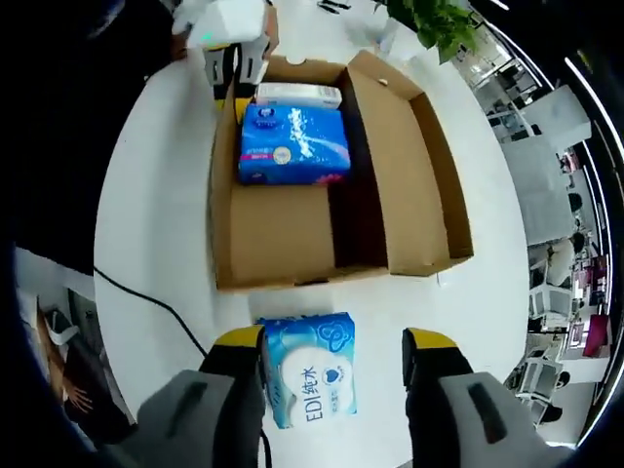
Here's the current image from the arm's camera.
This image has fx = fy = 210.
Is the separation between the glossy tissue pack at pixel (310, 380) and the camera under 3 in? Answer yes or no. No
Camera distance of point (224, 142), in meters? Approximately 0.193 m
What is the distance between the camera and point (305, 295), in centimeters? Approximately 25.3 cm
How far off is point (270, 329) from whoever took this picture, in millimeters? Approximately 181 mm
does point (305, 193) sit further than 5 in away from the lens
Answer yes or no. Yes
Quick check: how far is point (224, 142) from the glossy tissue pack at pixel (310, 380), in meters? Approximately 0.269 m
